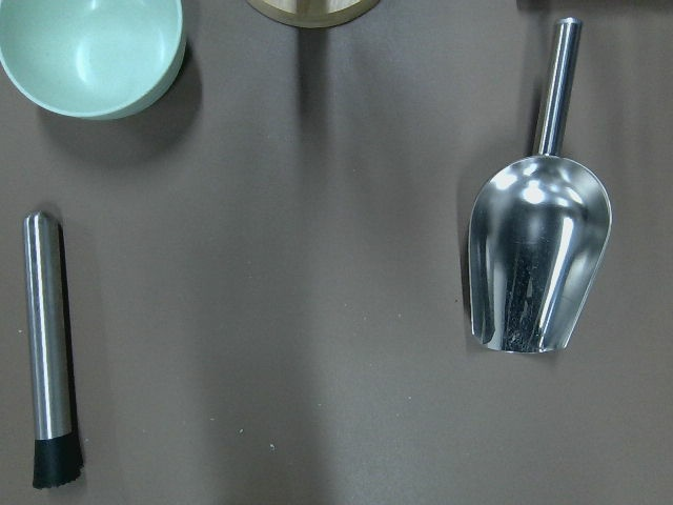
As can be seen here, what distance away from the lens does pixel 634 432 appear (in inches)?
14.50

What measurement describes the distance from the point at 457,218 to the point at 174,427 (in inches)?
10.86

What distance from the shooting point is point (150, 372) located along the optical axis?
38.3 cm

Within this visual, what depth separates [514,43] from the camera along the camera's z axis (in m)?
0.382

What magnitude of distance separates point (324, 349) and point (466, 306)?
11.5 centimetres

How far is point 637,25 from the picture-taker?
0.378 m

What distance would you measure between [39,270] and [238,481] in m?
0.222

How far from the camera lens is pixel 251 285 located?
38.3cm

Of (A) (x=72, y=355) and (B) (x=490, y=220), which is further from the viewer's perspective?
(A) (x=72, y=355)

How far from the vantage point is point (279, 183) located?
0.385 m

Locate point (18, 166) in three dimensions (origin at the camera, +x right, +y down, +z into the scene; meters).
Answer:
(-0.259, -0.068, 0.393)

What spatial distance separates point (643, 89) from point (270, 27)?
0.971ft

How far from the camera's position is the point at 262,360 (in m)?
0.380

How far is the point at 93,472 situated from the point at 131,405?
61 mm

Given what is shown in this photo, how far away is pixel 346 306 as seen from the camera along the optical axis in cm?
38.0

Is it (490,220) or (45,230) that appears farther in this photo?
(45,230)

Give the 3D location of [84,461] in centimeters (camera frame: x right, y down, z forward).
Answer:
(-20.0, 16.6, 38.2)

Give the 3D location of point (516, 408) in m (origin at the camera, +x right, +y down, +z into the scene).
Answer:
(0.137, 0.121, 0.372)

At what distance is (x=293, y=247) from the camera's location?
0.383m

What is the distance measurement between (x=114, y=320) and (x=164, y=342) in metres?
0.044

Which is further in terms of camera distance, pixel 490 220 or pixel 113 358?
pixel 113 358
